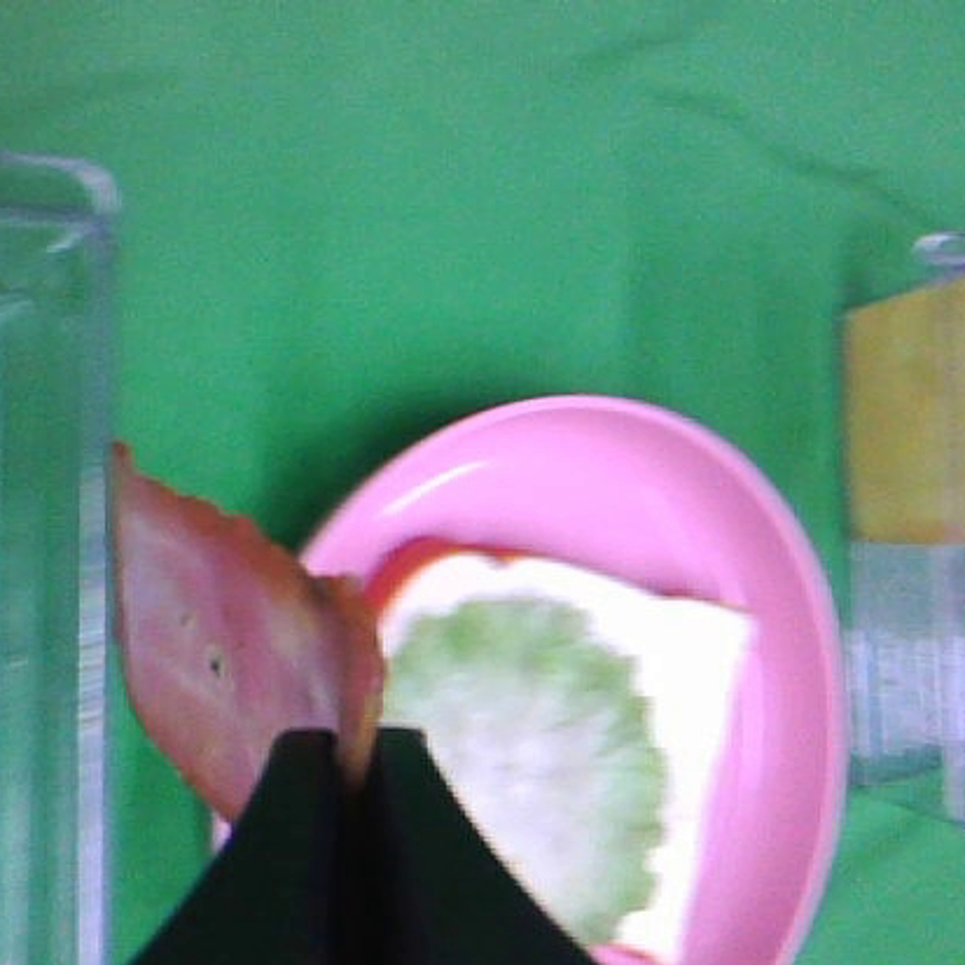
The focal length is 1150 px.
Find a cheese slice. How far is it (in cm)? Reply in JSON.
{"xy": [949, 363], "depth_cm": 38.7}
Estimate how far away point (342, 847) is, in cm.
10.3
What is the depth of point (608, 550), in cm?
35.1
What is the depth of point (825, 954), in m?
0.406
